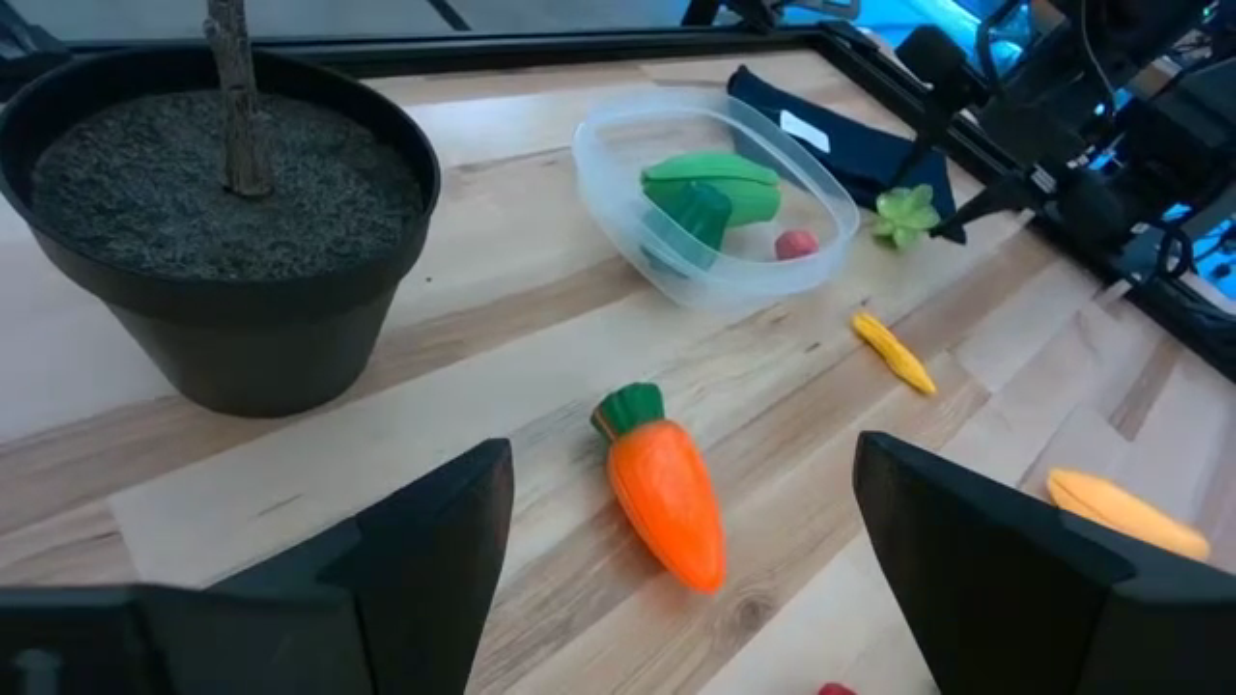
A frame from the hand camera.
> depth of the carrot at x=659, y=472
About 25.8 centimetres.
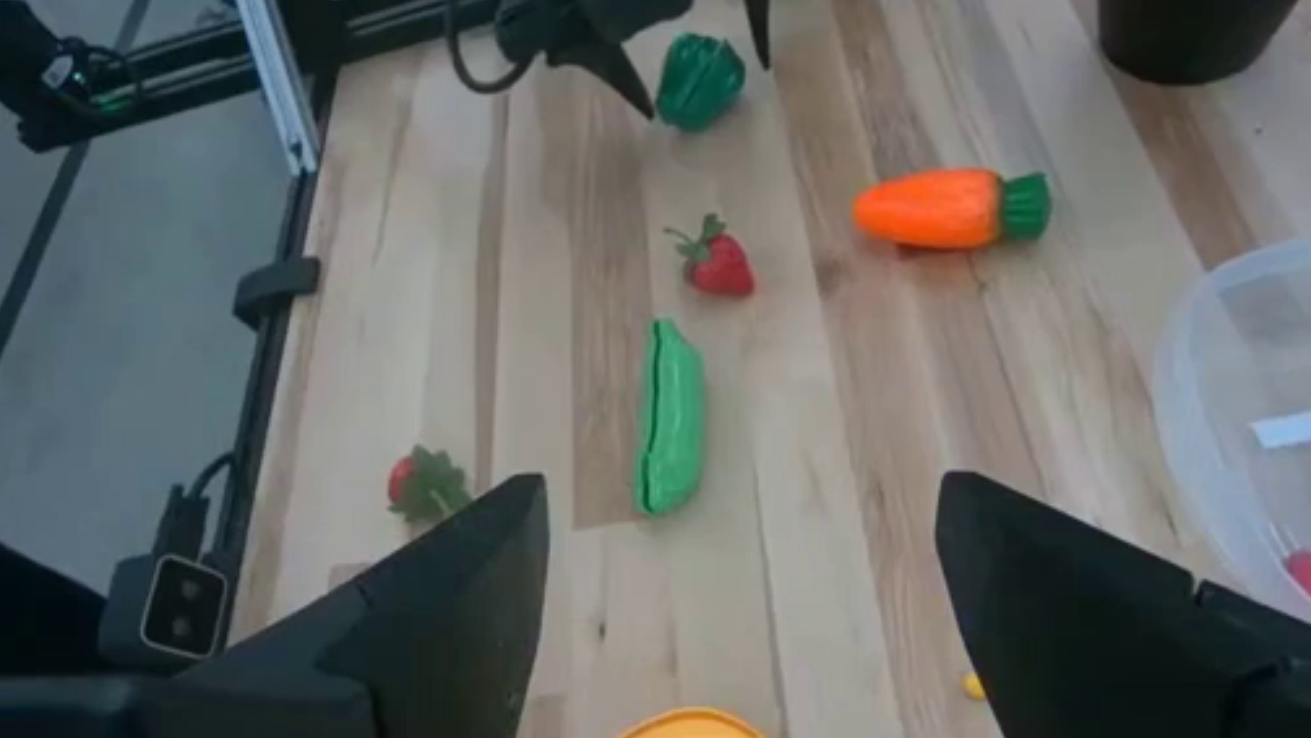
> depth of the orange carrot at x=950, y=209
About 40.5 centimetres.
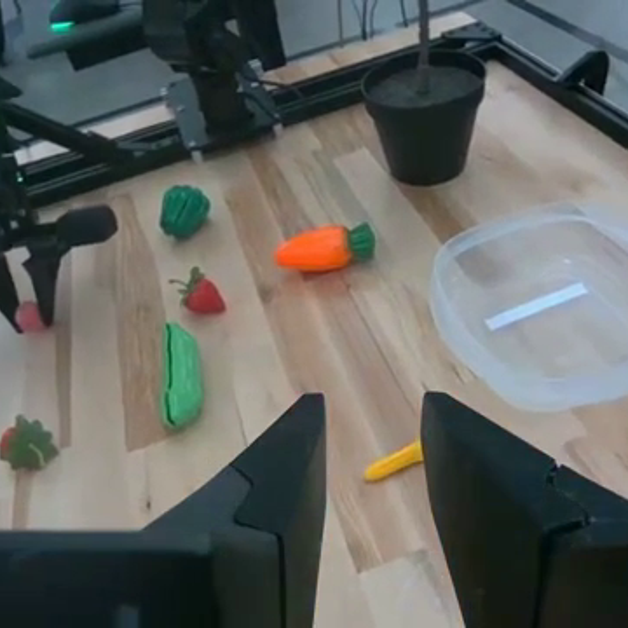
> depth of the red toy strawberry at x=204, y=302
About 50.6 centimetres.
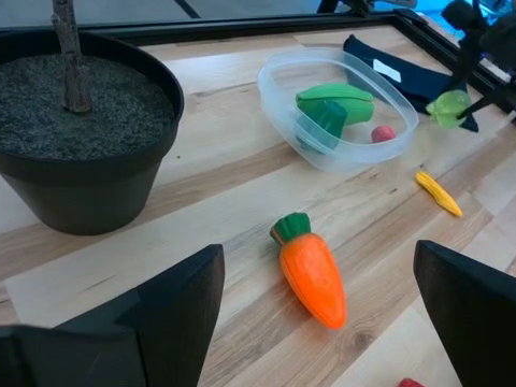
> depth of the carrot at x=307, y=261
About 25.8 centimetres.
